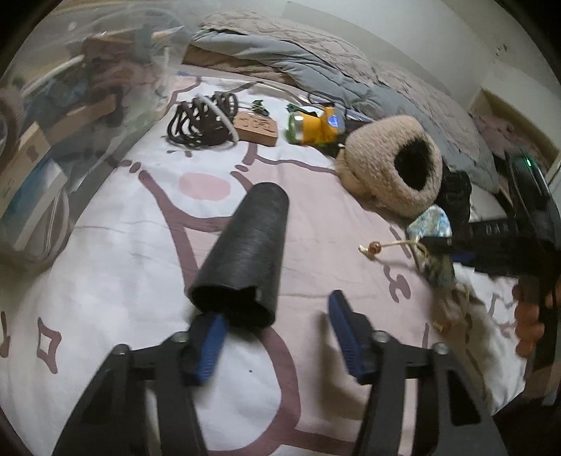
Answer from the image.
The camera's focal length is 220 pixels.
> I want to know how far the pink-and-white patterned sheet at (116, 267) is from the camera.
10.9cm
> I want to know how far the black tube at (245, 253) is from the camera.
10.4cm
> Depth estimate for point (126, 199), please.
14.3cm
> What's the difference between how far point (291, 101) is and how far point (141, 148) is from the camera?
18.0cm
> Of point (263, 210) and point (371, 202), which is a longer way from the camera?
Point (371, 202)
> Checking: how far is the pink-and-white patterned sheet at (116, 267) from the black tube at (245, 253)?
9.0cm
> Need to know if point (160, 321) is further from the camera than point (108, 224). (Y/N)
N
